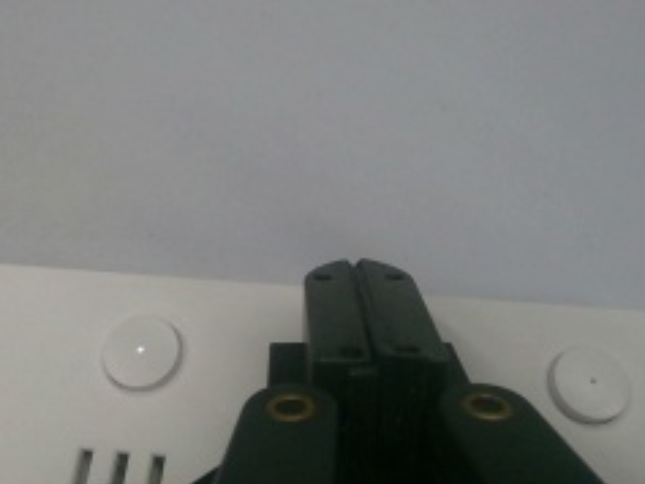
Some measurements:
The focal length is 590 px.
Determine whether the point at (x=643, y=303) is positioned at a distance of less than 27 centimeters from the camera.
Yes.
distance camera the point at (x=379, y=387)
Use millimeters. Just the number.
77
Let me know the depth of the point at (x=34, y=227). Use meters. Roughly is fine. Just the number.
0.15
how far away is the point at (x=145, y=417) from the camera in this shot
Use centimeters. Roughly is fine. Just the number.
10
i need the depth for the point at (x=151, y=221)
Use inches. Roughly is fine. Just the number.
6
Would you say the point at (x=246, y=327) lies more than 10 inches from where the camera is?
No.
